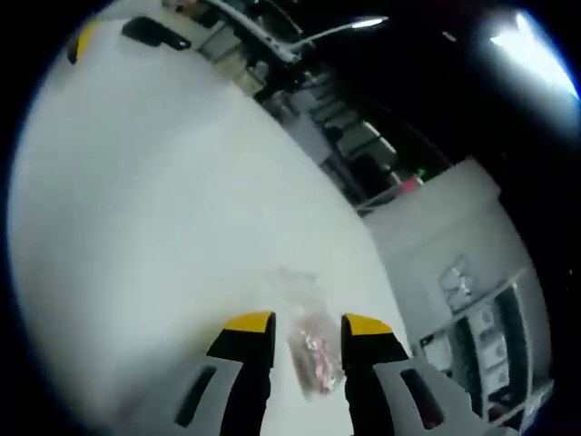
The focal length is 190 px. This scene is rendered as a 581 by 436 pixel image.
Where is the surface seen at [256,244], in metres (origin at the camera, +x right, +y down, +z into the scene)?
(-0.041, 0.017, 0.168)

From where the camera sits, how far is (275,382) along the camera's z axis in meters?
0.102

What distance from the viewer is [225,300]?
0.368 feet

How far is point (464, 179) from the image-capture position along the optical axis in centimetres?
211.0

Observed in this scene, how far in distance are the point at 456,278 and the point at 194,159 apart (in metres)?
2.721

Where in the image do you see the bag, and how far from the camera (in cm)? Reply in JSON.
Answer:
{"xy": [307, 342], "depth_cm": 15.5}

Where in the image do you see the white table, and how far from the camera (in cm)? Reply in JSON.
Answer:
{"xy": [137, 227], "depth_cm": 7.9}

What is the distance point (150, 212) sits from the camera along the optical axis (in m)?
0.090

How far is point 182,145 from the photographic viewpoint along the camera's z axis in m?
0.137

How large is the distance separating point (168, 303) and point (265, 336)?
5.4cm

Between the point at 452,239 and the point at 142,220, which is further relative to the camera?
the point at 452,239

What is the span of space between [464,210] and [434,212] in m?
0.495

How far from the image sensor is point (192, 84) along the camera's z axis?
0.616ft

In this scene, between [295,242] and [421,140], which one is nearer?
[295,242]

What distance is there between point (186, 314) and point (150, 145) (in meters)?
0.125

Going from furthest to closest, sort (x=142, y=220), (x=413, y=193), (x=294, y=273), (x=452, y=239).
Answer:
1. (x=413, y=193)
2. (x=452, y=239)
3. (x=294, y=273)
4. (x=142, y=220)

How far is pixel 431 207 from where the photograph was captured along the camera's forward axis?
7.645 ft

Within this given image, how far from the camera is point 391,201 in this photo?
8.982 feet

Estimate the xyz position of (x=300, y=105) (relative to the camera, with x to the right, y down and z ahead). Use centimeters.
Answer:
(-2.2, -197.2, 273.4)
